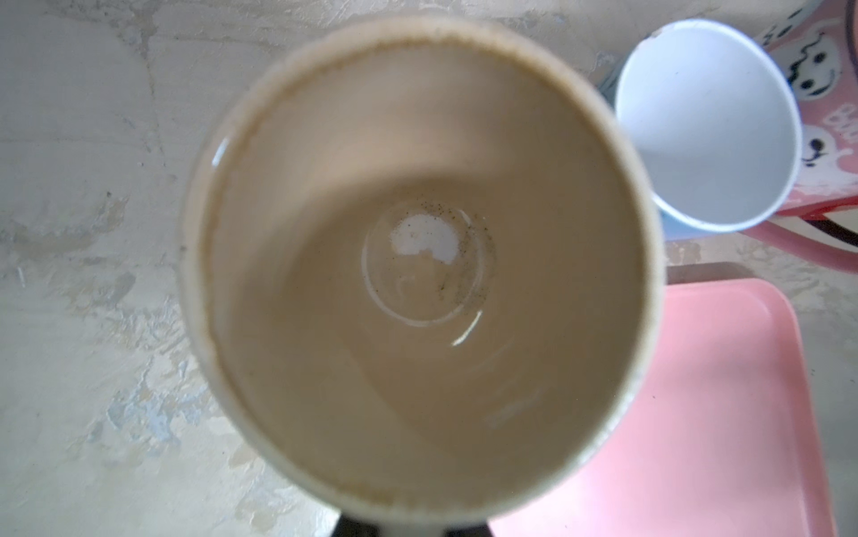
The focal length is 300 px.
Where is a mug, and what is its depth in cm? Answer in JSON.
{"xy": [698, 94], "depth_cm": 14.1}
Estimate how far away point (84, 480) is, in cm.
17.0
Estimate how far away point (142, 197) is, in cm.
18.9
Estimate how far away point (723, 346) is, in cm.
22.0
